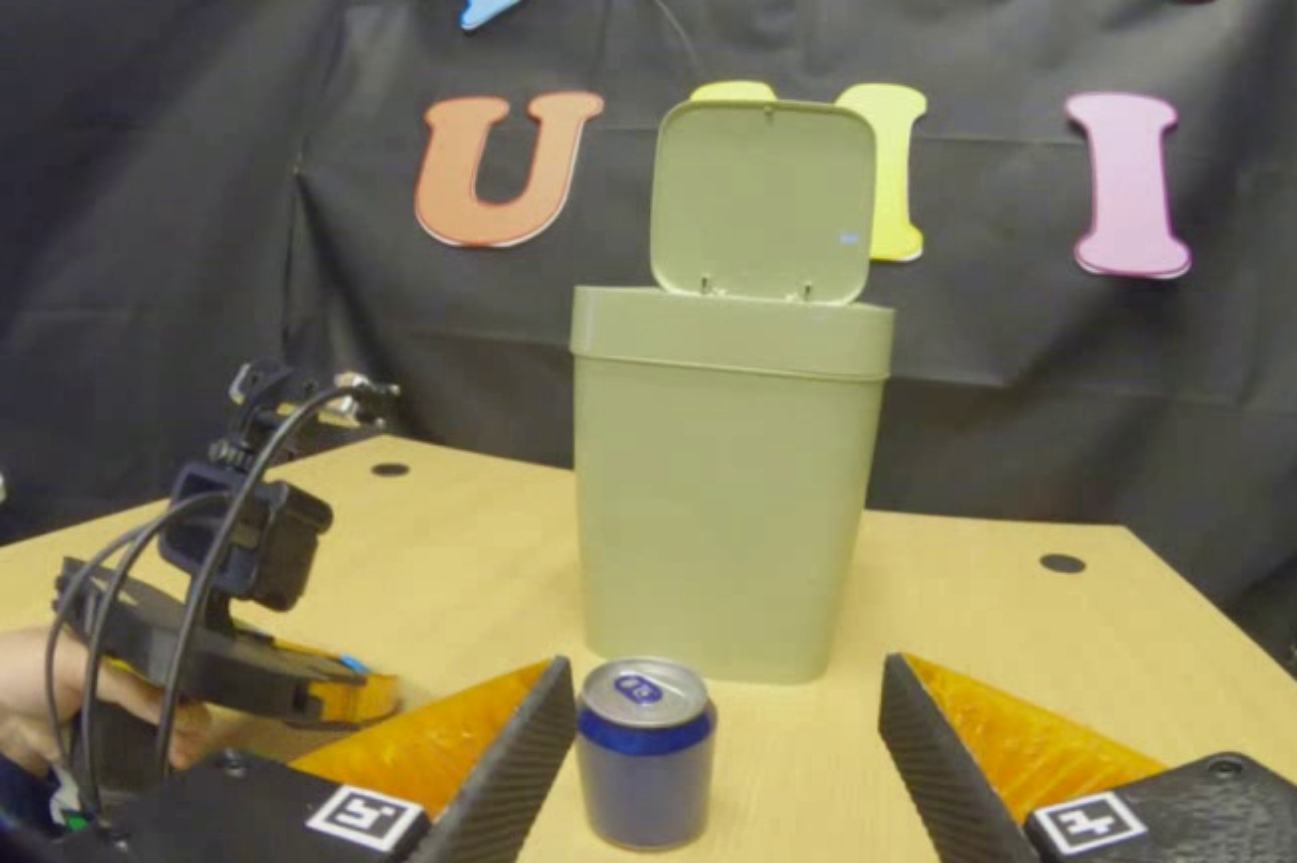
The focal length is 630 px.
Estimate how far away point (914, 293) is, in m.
0.813
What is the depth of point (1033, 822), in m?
0.065
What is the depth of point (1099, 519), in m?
0.769
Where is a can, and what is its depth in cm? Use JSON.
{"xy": [645, 752], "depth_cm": 22.3}
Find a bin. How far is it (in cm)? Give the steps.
Location: (729, 482)
Edge pixels: (576, 373), (881, 401)
Size in the image = √((881 − 576)² + (401 − 373)²) = 306 px
Actual size ≈ 18.7 cm
Distance = focal length × actual size / size in the image = 630 × 18.7 / 306 = 38.5 cm
